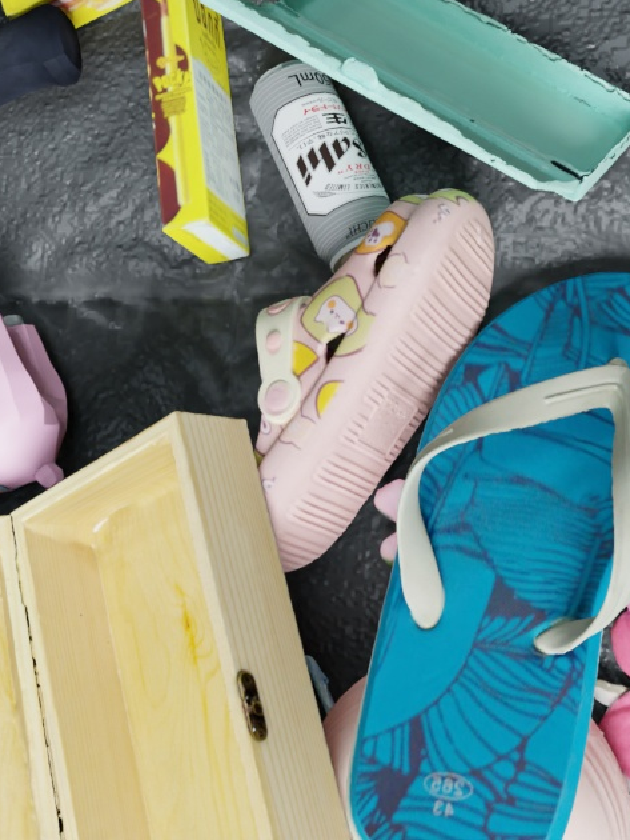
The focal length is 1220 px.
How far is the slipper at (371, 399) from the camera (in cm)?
57.4
